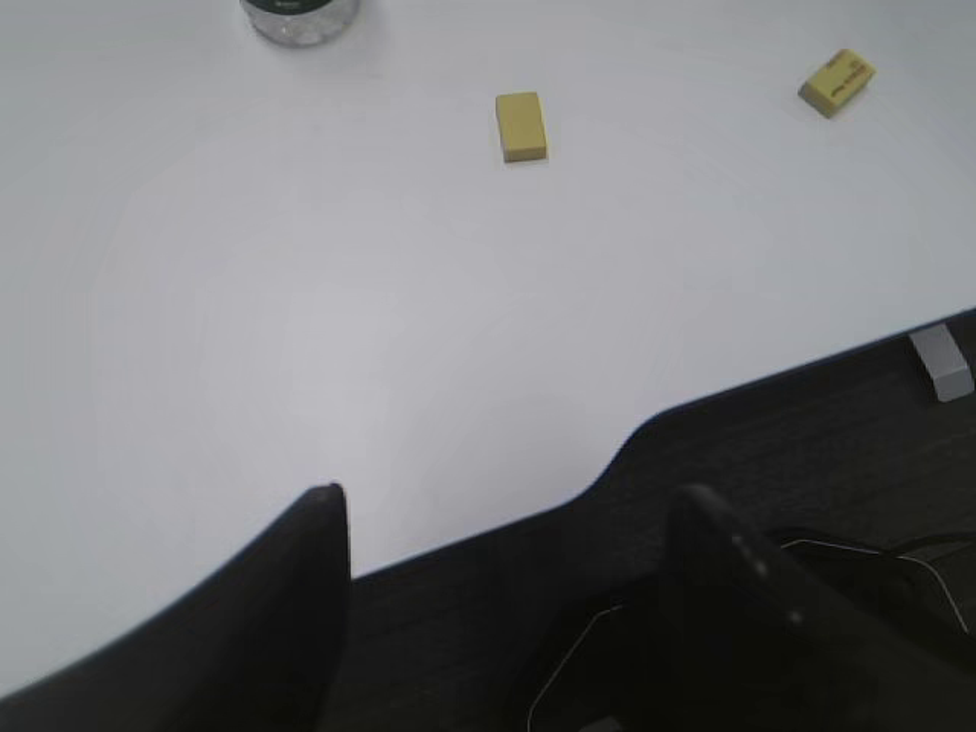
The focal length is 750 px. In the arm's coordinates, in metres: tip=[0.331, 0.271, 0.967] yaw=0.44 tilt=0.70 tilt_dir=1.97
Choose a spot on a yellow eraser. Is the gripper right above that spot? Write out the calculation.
Yellow eraser: at (520, 110)
Going straight down, the gripper lands at: (464, 593)
Offset right in the picture ≈ 0.017 m
Offset up in the picture ≈ 0.221 m
Picture right, in the arm's axes = (cos(yaw), sin(yaw)) = (cos(0.44), sin(0.44)) = (0.905, 0.426)
Picture up, in the arm's axes = (-sin(yaw), cos(yaw)) = (-0.426, 0.905)
Move = offset right · picture right + offset up · picture up = 0.017 · (0.905, 0.426) + 0.221 · (-0.426, 0.905) = (-0.079, 0.207) m
Goal = tip + move = (0.331, 0.271) + (-0.079, 0.207) = (0.252, 0.478) m
Distance to move = √((-0.079)² + 0.207²) = 0.222 m
Lined up (within 0.02 m)? 0.222 ≥ 0.02, so no
